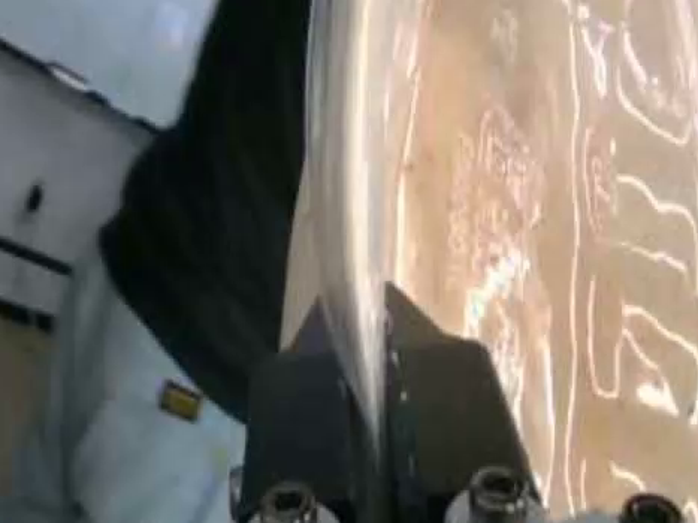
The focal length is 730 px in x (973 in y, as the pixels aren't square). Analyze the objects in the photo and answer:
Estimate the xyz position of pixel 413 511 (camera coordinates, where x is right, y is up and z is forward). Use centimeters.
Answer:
(0.9, -2.6, 10.3)

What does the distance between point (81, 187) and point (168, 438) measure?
1855 millimetres

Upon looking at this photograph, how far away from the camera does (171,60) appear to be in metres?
2.470

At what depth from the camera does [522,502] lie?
0.097 m

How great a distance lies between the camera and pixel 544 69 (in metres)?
0.203

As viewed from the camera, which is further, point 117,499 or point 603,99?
point 117,499

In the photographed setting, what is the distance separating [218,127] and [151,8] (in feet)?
5.448

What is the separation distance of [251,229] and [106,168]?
6.172 ft

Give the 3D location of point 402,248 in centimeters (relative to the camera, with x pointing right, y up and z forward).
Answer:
(1.3, 0.2, 18.0)

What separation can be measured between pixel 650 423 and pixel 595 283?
0.032 m

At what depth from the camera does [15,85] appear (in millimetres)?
2332

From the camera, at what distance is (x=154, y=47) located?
2424 millimetres

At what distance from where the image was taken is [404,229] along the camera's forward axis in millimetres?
180

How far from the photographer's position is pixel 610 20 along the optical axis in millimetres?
210

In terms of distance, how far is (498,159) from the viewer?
7.73 inches

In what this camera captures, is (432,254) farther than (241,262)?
No

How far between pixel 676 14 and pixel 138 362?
2.499 ft

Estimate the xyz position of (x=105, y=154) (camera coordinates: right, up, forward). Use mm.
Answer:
(-869, 283, 2553)

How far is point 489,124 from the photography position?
0.640 ft

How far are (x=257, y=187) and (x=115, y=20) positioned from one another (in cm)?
167.4
